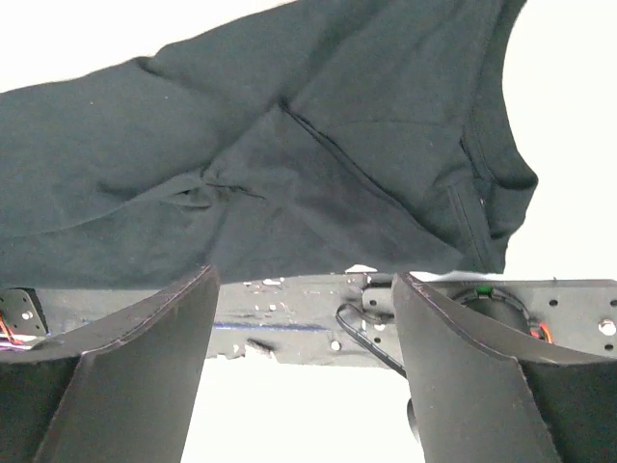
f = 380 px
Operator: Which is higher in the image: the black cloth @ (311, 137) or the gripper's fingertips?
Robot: The black cloth @ (311, 137) is higher in the image.
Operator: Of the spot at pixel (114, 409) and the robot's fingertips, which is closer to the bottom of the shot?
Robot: The spot at pixel (114, 409) is nearer the bottom of the shot than the robot's fingertips.
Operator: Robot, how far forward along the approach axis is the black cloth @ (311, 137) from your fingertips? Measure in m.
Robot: Around 0.151 metres forward.
